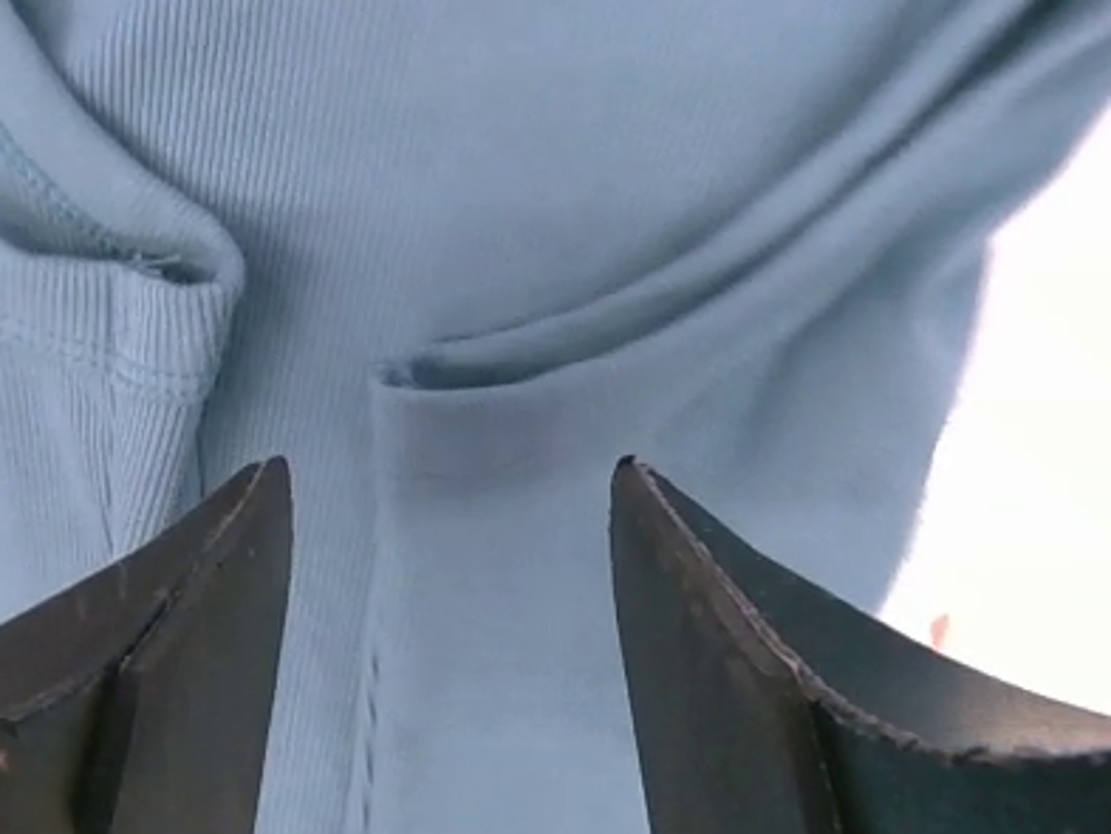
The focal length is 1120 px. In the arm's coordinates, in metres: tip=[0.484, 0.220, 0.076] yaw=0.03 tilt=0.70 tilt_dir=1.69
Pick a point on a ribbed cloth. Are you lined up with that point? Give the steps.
Ribbed cloth: at (295, 72)
Spot straight below the gripper: (474, 402)
Offset right in the picture ~ -0.030 m
Offset up in the picture ~ 0.059 m
Picture right, in the arm's axes = (cos(yaw), sin(yaw)) = (cos(0.03), sin(0.03)) = (1.000, 0.030)
Picture up, in the arm's axes = (-sin(yaw), cos(yaw)) = (-0.030, 1.000)
Move = offset right * picture right + offset up * picture up = -0.030 * (1.000, 0.030) + 0.059 * (-0.030, 1.000) = (-0.032, 0.058) m
New position = tip + move = (0.484, 0.220) + (-0.032, 0.058) = (0.452, 0.278) m
Distance to move = sqrt((-0.032)**2 + 0.058**2) = 0.066 m
Lined up (within 0.02 m)? 0.066 >= 0.02, so no
